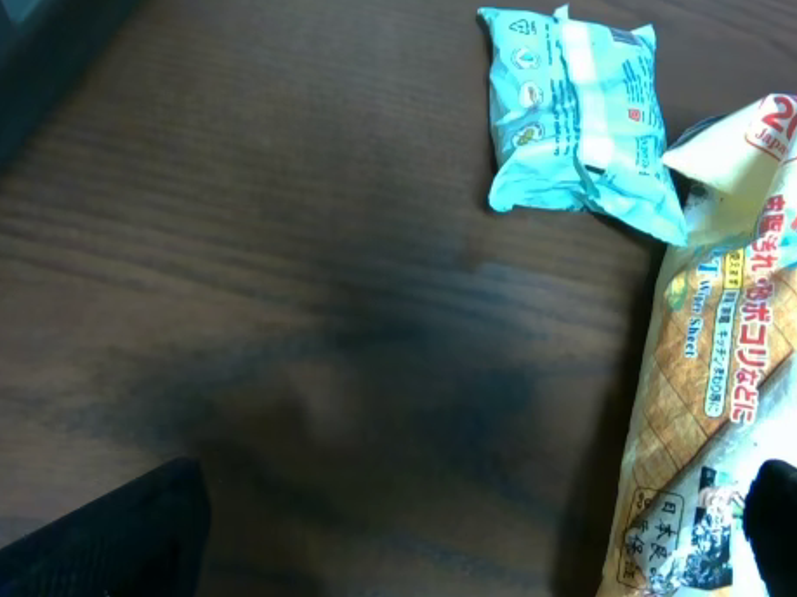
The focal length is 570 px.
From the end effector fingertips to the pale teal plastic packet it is 6.5 in.
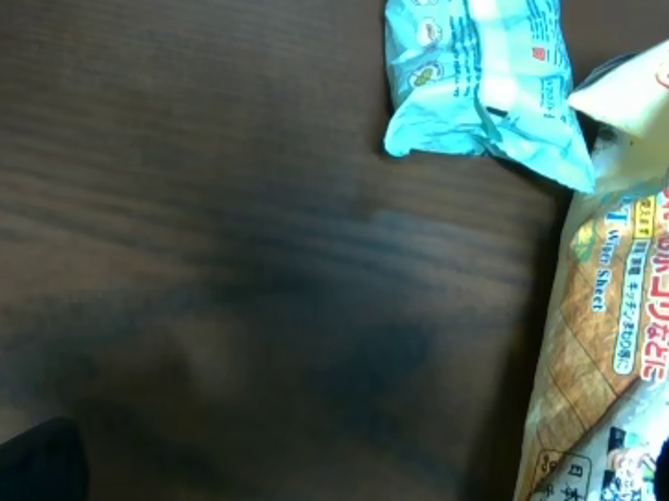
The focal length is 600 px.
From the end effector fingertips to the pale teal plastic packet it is 6.4 in.
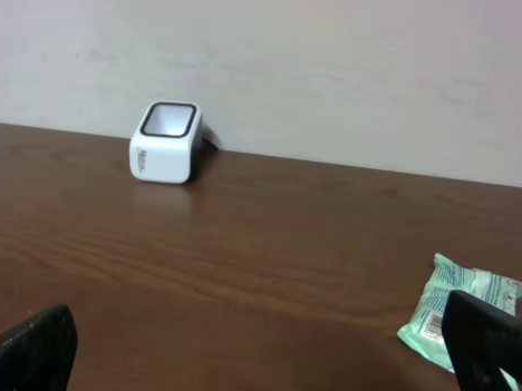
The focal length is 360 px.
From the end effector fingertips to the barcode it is 1.9 in.
